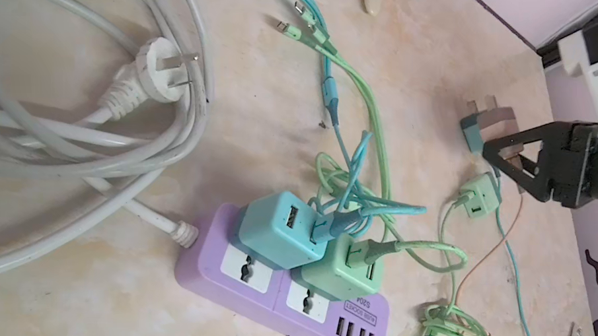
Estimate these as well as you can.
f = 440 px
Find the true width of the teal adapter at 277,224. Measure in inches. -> 1.7 inches or so.
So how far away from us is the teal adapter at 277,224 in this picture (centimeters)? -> Roughly 23.6 centimeters from the viewpoint.
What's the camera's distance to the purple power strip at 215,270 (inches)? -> 10.1 inches or so.
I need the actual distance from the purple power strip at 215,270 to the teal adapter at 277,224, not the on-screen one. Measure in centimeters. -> 5.1 centimeters or so.
